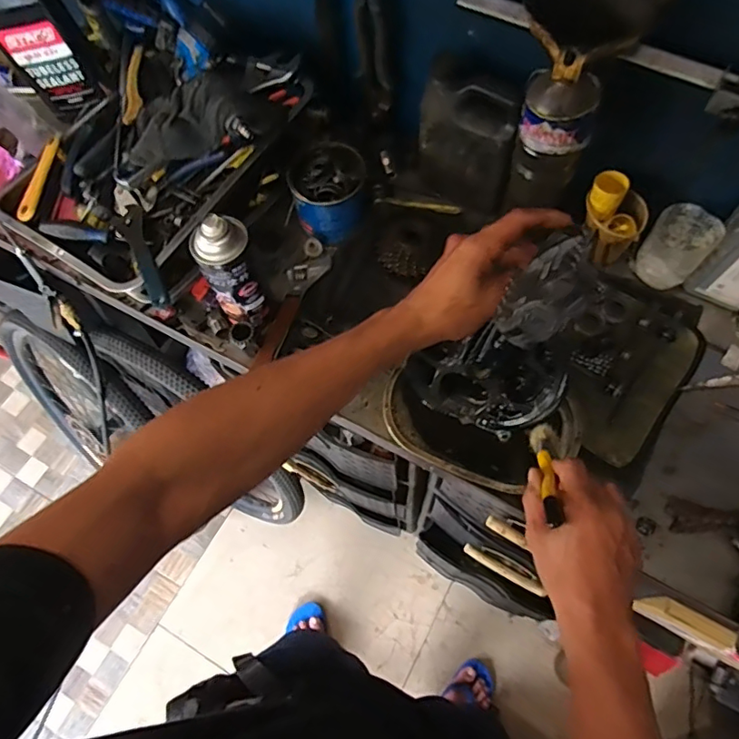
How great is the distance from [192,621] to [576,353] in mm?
1172

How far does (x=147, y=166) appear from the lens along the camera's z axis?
67.5 cm

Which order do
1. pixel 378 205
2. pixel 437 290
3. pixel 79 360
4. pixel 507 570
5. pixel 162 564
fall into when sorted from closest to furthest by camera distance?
pixel 437 290, pixel 378 205, pixel 507 570, pixel 79 360, pixel 162 564

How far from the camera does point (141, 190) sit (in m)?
0.703

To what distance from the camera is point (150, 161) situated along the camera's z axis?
671 mm

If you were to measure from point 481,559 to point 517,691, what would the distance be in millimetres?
628

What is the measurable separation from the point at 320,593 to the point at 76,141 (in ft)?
3.652

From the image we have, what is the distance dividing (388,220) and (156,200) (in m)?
0.310

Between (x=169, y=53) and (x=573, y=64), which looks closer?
(x=573, y=64)

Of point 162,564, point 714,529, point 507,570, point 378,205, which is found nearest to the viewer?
point 714,529

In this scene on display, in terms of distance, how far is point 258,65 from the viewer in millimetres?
746

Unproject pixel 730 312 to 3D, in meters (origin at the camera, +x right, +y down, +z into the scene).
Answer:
(0.459, -0.072, 0.679)

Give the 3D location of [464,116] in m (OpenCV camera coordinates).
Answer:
(0.113, -0.302, 0.641)

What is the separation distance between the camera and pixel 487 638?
132.6cm

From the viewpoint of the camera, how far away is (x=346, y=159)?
0.707 meters

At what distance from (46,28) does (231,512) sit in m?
1.086

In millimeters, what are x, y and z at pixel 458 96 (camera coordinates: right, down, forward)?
(104, -319, 628)

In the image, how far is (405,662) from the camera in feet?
4.251

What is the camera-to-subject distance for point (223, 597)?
137.2 centimetres

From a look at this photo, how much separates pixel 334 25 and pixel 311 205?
0.234m

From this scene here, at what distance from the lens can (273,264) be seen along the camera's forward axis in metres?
0.745

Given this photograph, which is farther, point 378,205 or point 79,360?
point 79,360

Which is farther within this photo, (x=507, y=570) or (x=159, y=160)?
(x=507, y=570)
